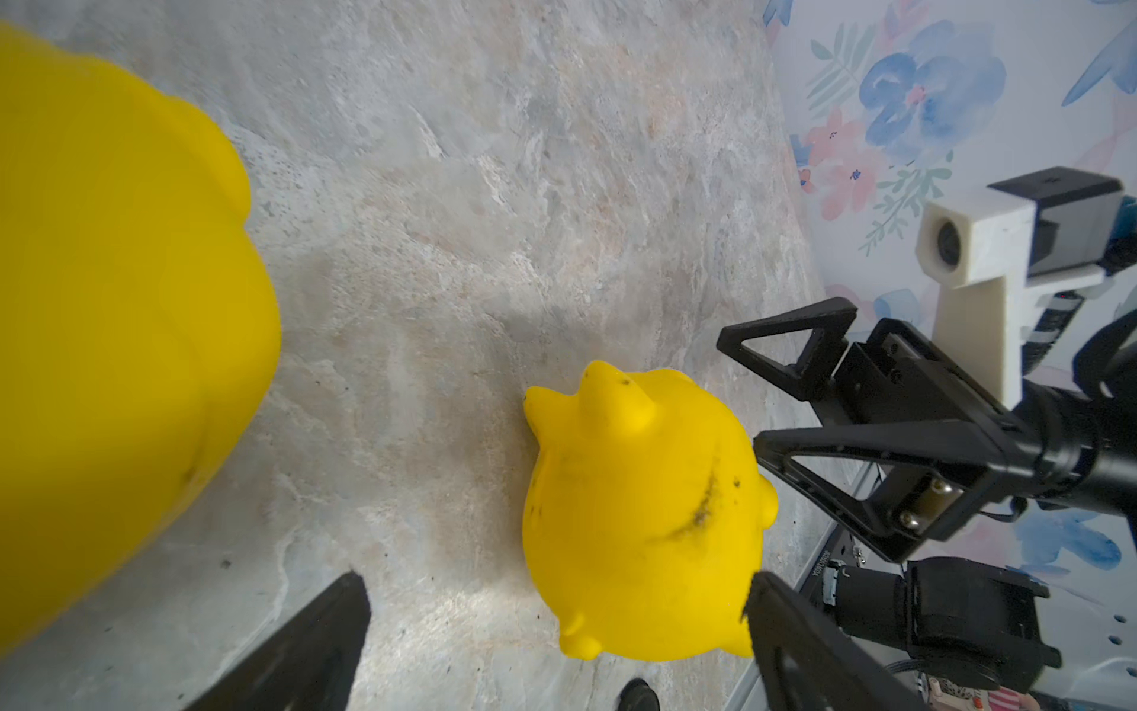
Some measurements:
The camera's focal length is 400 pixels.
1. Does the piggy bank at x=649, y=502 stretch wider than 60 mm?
Yes.
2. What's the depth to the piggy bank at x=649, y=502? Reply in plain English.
The depth is 137 mm.
